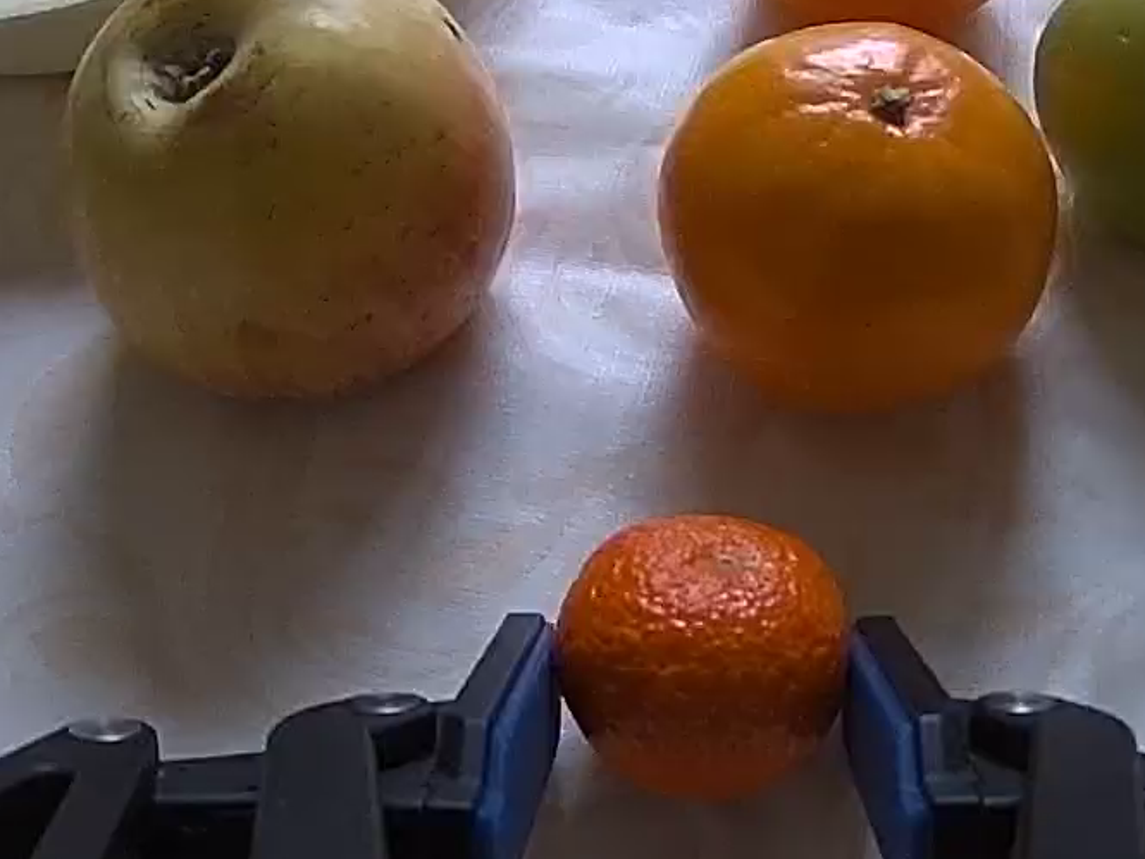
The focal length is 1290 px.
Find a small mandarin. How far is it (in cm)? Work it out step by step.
Pixel: (703, 655)
Edges: (688, 798), (712, 515)
Size in the image = sqrt((712 - 688)^2 + (798 - 515)^2) = 284 px
True size ≈ 3.0 cm
Distance = focal length * true size / size in the image = 1290 * 3.0 / 284 = 13.6 cm
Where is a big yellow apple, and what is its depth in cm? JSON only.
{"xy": [290, 164], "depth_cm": 15.6}
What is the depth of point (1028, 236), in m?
0.167
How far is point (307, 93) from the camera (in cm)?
15.6
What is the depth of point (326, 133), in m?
0.157
